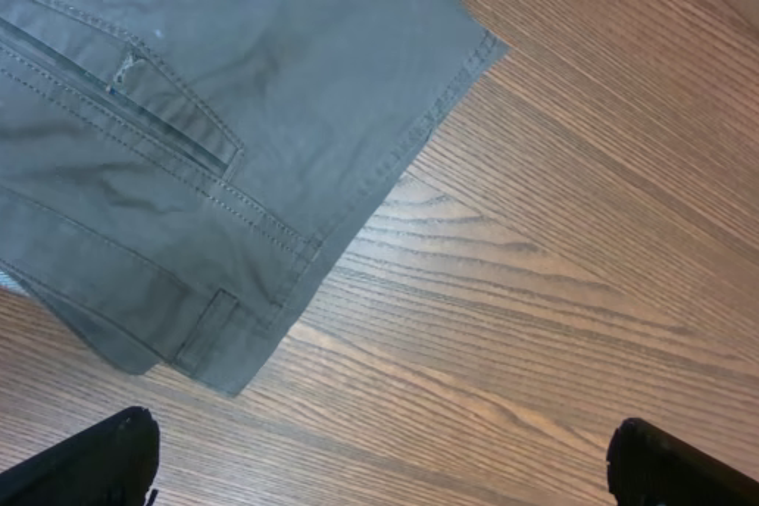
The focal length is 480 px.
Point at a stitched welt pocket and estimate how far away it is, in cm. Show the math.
Position in the image: (88, 71)
Endpoints: (61, 106), (107, 32)
Span in pixels = √((107 - 61)² + (106 - 32)²) = 87 px
Real span ≈ 3.9 cm
Distance from the camera = focal length · real span / span in pixels = 480 · 3.9 / 87 = 21.5 cm
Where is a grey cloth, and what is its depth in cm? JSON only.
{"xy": [168, 147], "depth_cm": 22.9}
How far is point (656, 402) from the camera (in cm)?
42.7
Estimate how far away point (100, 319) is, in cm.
24.1
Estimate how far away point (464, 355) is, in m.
0.363
